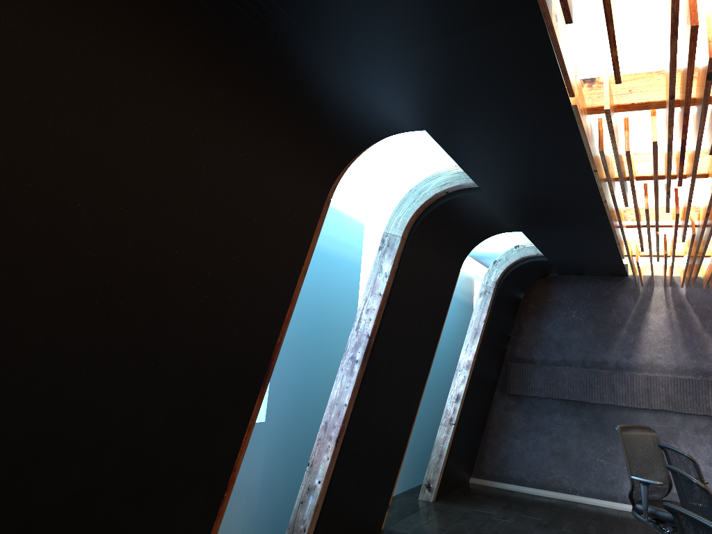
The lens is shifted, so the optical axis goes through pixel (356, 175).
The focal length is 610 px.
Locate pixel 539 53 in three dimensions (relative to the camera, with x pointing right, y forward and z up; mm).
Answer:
(819, 2726, 544)

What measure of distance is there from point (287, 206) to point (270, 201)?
0.58 ft

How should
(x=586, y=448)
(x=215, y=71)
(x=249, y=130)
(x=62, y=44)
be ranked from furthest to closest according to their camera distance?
(x=586, y=448) > (x=249, y=130) > (x=215, y=71) > (x=62, y=44)

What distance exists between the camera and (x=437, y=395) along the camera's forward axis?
30.6 ft

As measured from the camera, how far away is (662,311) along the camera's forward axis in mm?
8490

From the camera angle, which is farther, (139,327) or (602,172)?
(602,172)

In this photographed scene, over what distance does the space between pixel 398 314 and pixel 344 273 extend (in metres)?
1.49

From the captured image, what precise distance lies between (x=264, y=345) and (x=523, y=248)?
5.06m

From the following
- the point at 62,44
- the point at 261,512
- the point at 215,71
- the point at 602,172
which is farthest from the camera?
the point at 261,512

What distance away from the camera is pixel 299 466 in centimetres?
571

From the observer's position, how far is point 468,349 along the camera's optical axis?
7.86 metres

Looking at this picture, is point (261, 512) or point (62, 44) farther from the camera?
point (261, 512)

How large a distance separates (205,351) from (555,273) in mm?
6985

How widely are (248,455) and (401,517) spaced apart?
2.59 m

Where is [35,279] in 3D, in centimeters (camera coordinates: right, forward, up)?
(-120, 228, -39)

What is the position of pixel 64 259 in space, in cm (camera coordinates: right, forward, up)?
(-113, 237, -32)

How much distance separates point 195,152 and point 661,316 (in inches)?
307

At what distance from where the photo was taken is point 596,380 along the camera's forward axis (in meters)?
8.57

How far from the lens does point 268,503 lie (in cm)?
523

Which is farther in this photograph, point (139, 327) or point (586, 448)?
point (586, 448)

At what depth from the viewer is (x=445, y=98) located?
3271mm

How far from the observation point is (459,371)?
25.7 ft

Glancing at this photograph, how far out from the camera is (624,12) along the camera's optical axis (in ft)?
10.7
